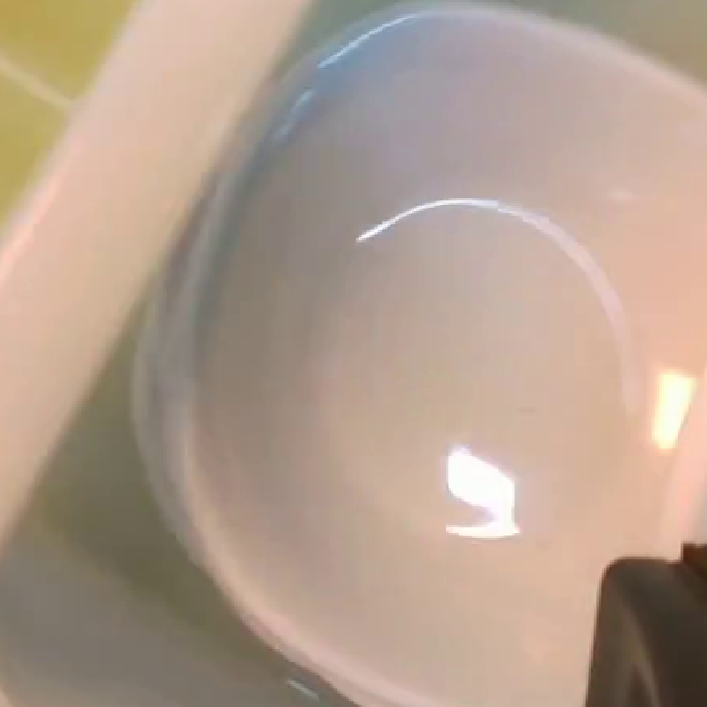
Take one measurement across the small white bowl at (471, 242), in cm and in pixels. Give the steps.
Physical size ≈ 12.7 cm
Edges: (309, 666), (561, 24)
Size in pixels = √((561 - 309)² + (666 - 24)²) = 690 px
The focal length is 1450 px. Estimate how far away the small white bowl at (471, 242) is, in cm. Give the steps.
Depth = focal length × physical size / size in pixels = 1450 × 12.7 / 690 = 26.7 cm
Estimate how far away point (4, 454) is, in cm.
19.0
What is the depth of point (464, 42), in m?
0.27
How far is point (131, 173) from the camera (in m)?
0.20
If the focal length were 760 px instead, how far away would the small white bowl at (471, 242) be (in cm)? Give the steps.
Depth = focal length × physical size / size in pixels = 760 × 12.7 / 690 = 14.0 cm
